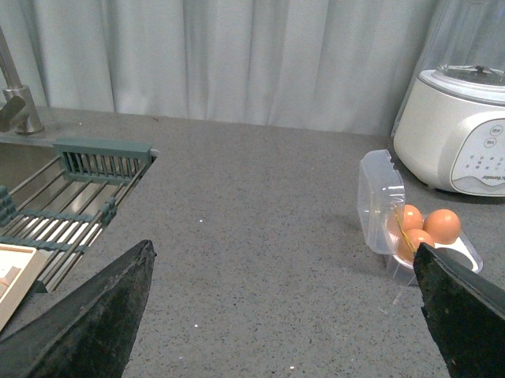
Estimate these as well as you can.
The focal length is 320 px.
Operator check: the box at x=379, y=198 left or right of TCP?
Right
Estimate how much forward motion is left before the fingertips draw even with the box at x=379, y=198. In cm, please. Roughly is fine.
Approximately 19 cm
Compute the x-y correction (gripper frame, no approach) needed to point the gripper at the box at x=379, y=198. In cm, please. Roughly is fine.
Right: 12 cm, then down: 9 cm
